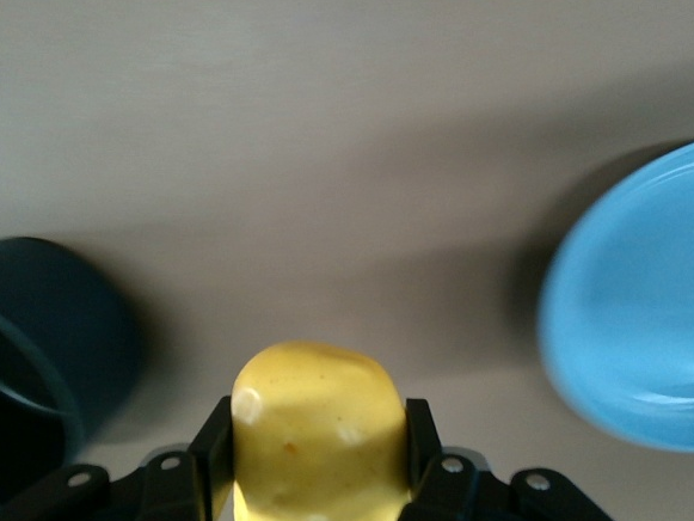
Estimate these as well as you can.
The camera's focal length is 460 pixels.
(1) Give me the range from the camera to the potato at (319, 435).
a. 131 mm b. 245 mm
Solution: a
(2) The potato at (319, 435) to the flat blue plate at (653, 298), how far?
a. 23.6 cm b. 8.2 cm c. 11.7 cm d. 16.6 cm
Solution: a
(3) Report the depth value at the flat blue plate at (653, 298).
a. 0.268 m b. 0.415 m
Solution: a
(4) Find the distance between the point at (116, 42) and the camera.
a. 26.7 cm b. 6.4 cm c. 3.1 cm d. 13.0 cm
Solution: a
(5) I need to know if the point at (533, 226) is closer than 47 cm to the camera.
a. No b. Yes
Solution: b
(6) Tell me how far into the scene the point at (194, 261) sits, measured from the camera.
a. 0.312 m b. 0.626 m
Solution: a
